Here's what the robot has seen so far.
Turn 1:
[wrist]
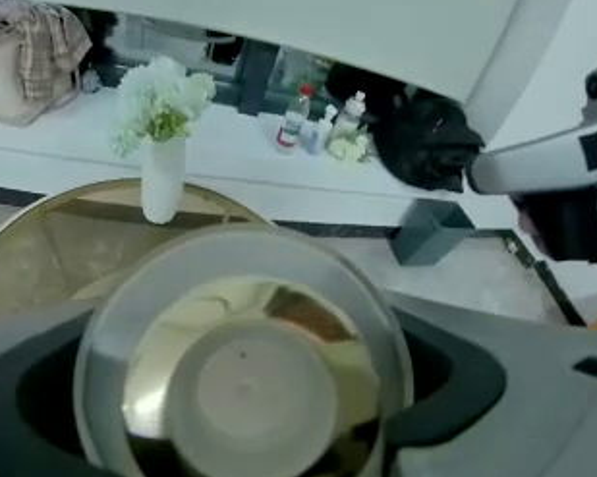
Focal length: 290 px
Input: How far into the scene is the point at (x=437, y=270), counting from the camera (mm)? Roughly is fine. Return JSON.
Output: {"estimate_mm": 1469}
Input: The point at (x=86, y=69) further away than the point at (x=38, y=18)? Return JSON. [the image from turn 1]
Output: {"estimate": true}
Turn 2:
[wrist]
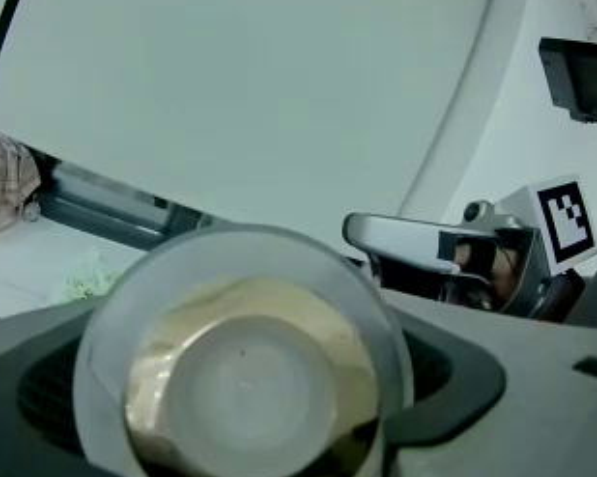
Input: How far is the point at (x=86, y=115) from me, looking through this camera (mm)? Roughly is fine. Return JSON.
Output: {"estimate_mm": 713}
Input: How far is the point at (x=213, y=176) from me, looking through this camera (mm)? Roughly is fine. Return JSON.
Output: {"estimate_mm": 999}
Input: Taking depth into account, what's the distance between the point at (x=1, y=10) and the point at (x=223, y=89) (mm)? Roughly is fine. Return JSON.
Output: {"estimate_mm": 801}
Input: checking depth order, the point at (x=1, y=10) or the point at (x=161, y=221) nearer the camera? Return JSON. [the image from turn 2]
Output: {"estimate": "point at (x=1, y=10)"}
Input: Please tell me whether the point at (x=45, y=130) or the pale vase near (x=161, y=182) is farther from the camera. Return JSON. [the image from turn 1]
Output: {"estimate": "point at (x=45, y=130)"}
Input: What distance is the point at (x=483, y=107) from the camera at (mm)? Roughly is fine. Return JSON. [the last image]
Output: {"estimate_mm": 1191}
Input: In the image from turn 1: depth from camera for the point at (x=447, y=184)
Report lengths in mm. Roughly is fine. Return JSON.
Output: {"estimate_mm": 1114}
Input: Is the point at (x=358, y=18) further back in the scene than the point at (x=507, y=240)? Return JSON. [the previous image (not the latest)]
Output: {"estimate": false}
